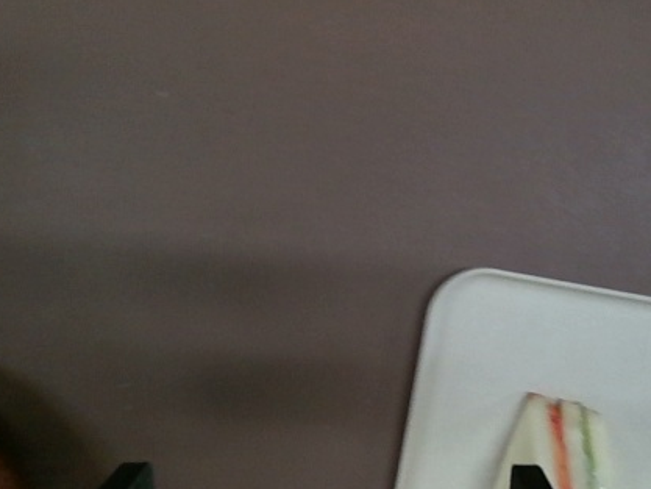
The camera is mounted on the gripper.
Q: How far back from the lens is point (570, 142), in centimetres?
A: 35.3 centimetres
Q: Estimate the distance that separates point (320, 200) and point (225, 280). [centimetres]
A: 7.7 centimetres
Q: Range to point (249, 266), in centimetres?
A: 38.0 centimetres
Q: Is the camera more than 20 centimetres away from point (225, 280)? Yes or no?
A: yes
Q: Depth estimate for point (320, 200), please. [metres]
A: 0.373 metres
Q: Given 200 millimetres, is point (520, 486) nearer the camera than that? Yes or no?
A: yes
